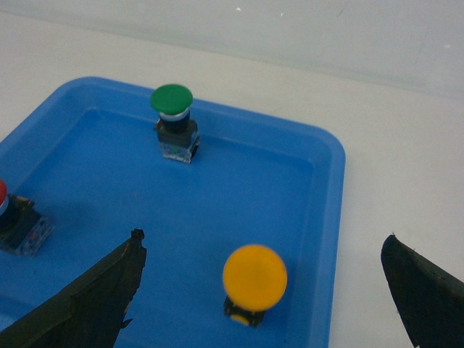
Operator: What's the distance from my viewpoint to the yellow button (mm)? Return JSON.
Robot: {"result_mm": 172}
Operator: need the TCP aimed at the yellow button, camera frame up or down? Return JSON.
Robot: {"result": "down"}
